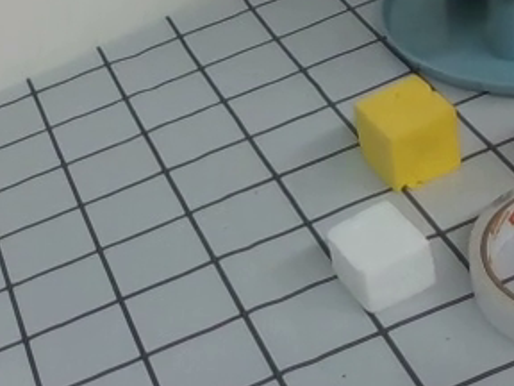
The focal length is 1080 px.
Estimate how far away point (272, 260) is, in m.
0.50
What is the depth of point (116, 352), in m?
0.48
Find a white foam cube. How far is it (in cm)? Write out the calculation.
Pixel: (379, 252)
Opposite edges: (359, 212), (402, 298)
Span in the image = sqrt((402 - 359)**2 + (298 - 212)**2) = 96 px
Physical span ~ 4.1 cm
Depth = focal length * physical span / span in the image = 1080 * 4.1 / 96 = 46.1 cm
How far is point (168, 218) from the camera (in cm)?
54.1
